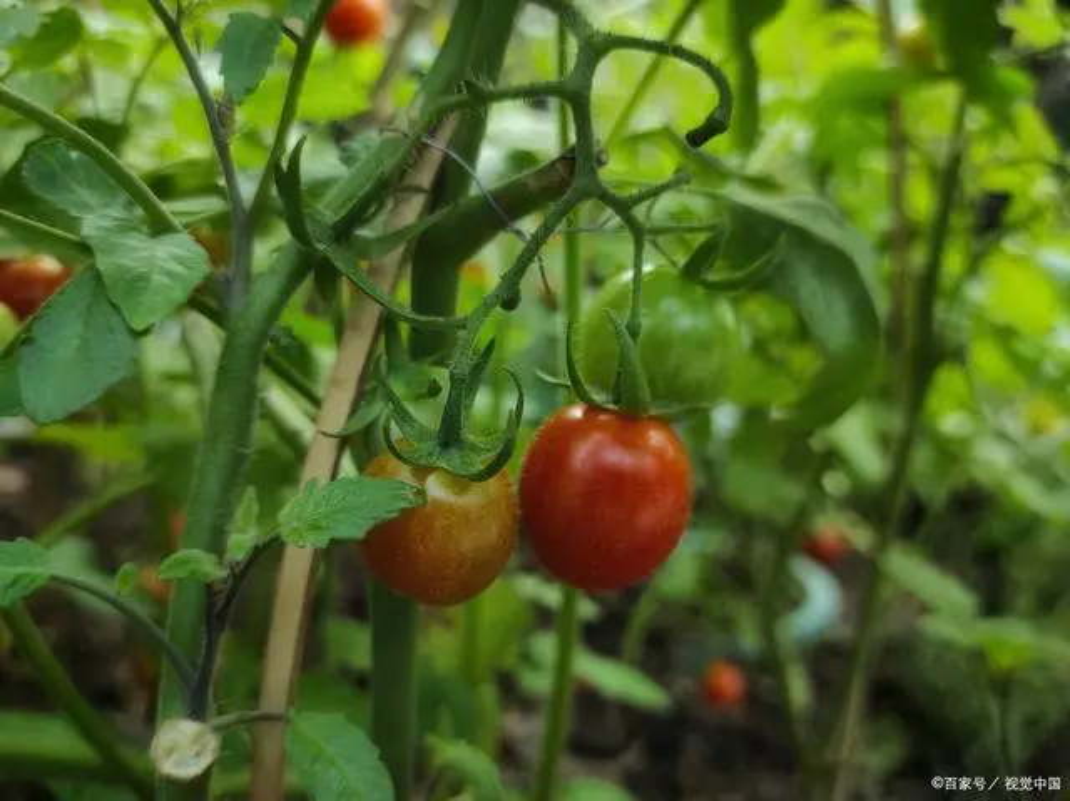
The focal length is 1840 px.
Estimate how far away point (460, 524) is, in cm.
30.6
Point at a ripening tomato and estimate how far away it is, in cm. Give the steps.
Position in the image: (604, 497)
Opposite edges: (596, 591), (611, 412)
Size in the image = sqrt((611 - 596)**2 + (591 - 412)**2) = 180 px
Physical size ~ 3.1 cm
Depth = focal length * physical size / size in the image = 1840 * 3.1 / 180 = 31.7 cm
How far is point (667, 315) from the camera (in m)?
0.334
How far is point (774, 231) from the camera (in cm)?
36.1
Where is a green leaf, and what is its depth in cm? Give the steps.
Position in the image: (815, 290)
Opposite edges: (771, 193), (858, 397)
Size in the image = sqrt((858 - 771)**2 + (397 - 193)**2) = 222 px
Physical size ~ 4.3 cm
Depth = focal length * physical size / size in the image = 1840 * 4.3 / 222 = 35.6 cm
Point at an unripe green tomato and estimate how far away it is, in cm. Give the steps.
Position in the image: (664, 336)
Opposite edges: (582, 320), (736, 353)
Size in the image = sqrt((736 - 582)**2 + (353 - 320)**2) = 157 px
Physical size ~ 2.9 cm
Depth = focal length * physical size / size in the image = 1840 * 2.9 / 157 = 34.0 cm
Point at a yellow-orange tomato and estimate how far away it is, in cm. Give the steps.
Position in the image: (443, 535)
Opposite edges: (368, 566), (515, 505)
Size in the image = sqrt((515 - 368)**2 + (566 - 505)**2) = 159 px
Physical size ~ 2.7 cm
Depth = focal length * physical size / size in the image = 1840 * 2.7 / 159 = 31.2 cm
